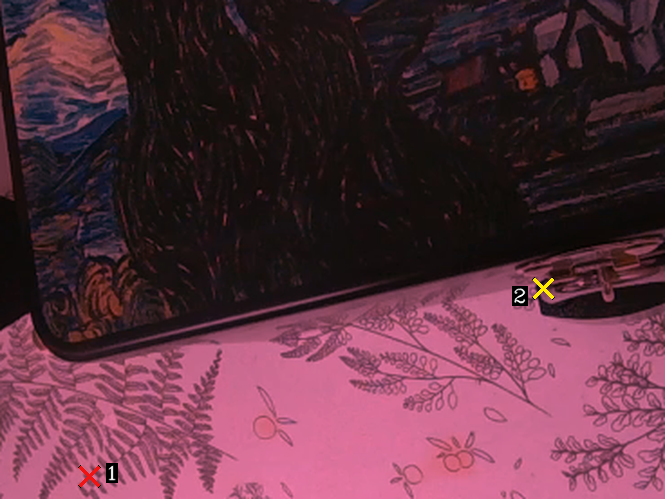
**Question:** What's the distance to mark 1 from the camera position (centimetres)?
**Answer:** 26.1cm

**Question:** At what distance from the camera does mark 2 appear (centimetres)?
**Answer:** 14.9cm

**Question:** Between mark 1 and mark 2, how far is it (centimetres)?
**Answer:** 19.4cm

